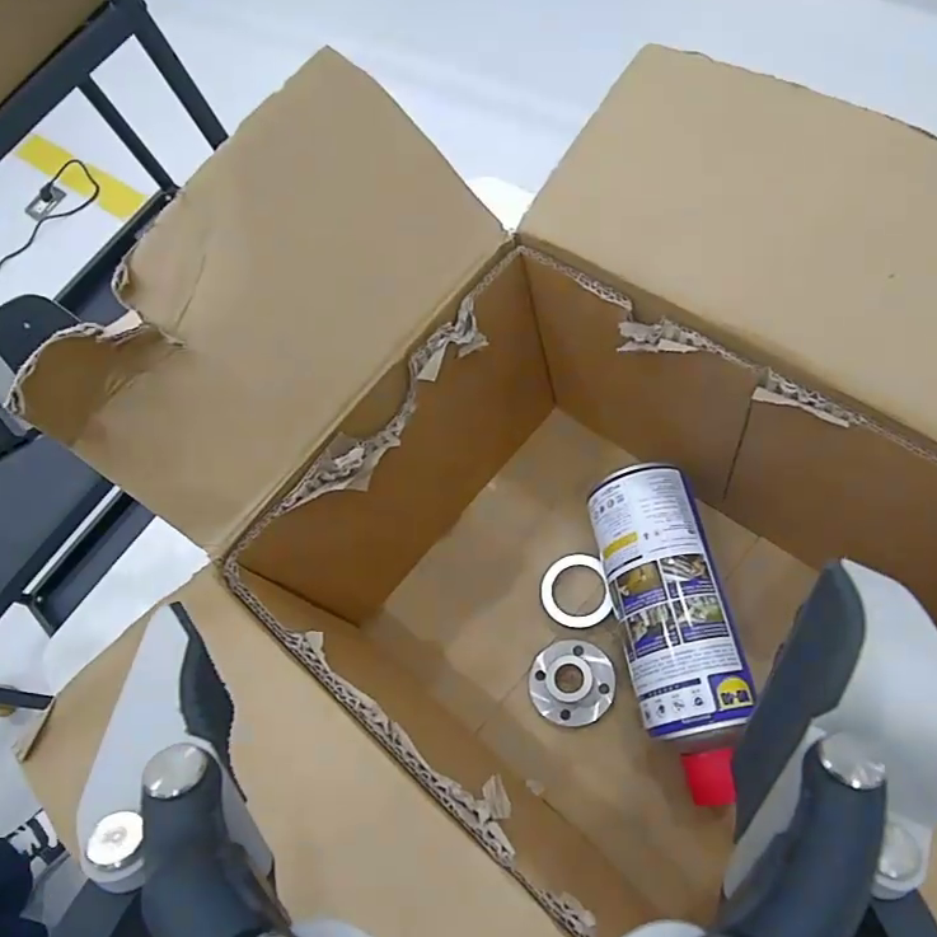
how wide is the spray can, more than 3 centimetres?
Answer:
yes
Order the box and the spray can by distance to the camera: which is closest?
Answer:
That's the box.
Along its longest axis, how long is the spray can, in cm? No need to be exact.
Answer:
It comes to about 19 centimetres.
